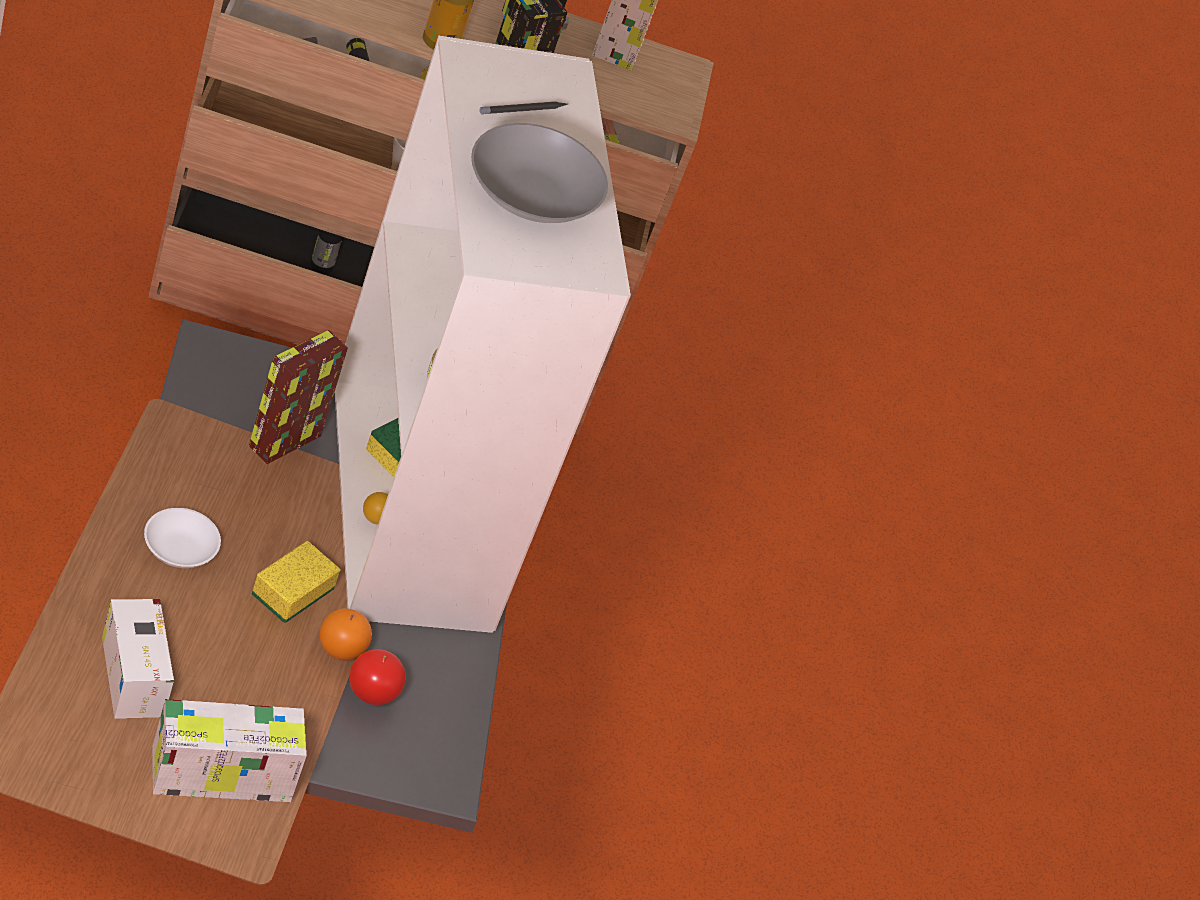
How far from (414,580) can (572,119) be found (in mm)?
610

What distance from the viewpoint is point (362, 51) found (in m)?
4.449

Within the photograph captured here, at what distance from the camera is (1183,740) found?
15.660 ft

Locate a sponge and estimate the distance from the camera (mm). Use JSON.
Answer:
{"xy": [295, 581], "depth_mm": 3332}

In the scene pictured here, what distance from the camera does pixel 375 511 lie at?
3.451 metres

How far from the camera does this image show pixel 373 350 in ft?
11.801

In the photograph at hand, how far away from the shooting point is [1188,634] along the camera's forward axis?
4962 millimetres

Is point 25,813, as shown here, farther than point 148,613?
Yes

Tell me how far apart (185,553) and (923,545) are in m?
1.925

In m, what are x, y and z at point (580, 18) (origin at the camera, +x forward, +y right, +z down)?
(4.502, -0.033, -0.730)

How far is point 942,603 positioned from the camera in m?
4.836

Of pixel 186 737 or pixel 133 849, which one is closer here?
pixel 186 737

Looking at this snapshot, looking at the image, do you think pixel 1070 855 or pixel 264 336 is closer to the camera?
pixel 1070 855

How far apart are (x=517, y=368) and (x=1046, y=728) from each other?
1953 mm

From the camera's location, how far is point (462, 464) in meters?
3.172

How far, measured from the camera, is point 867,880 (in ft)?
14.295

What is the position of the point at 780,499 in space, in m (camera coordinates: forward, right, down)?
(4.900, 0.333, 0.091)

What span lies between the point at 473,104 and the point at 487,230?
8.55 inches
